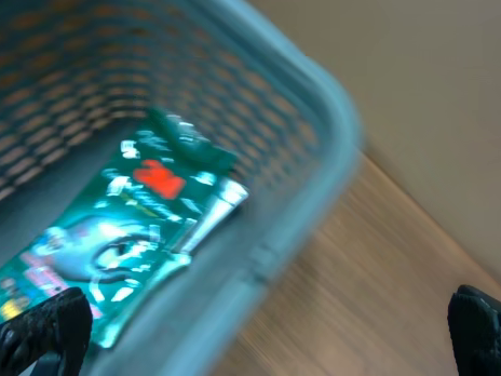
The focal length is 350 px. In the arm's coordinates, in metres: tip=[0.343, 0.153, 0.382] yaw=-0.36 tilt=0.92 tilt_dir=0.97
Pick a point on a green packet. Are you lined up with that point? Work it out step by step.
Green packet: pixel (121, 240)
Where the gripper would land if lowered vertically: (204, 323)
Error right in the image ≈ -0.075 m
Error up in the image ≈ 0.091 m
Image right, in the arm's axes = (cos(yaw), sin(yaw)) = (cos(-0.36), sin(-0.36)) = (0.936, -0.352)
Image up, in the arm's axes = (-sin(yaw), cos(yaw)) = (0.352, 0.936)
Move = error right · image right + error up · image up = -0.075 · (0.936, -0.352) + 0.091 · (0.352, 0.936) = (-0.038, 0.112) m
Goal = tip + move = (0.343, 0.153) + (-0.038, 0.112) = (0.305, 0.265) m
Distance to move = √((-0.038)² + 0.112²) = 0.118 m
Lined up (within 0.02 m)? 0.118 ≥ 0.02, so no
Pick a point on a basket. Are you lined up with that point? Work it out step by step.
Basket: pixel (56, 58)
Where the gripper would land if lowered vertically: (204, 323)
Error right in the image ≈ -0.150 m
Error up in the image ≈ 0.230 m
Image right, in the arm's axes = (cos(yaw), sin(yaw)) = (cos(-0.36), sin(-0.36)) = (0.936, -0.352)
Image up, in the arm's axes = (-sin(yaw), cos(yaw)) = (0.352, 0.936)
Move = error right · image right + error up · image up = -0.150 · (0.936, -0.352) + 0.230 · (0.352, 0.936) = (-0.059, 0.268) m
Goal = tip + move = (0.343, 0.153) + (-0.059, 0.268) = (0.284, 0.421) m
Distance to move = √((-0.059)² + 0.268²) = 0.274 m
Lined up (within 0.02 m)? 0.274 ≥ 0.02, so no
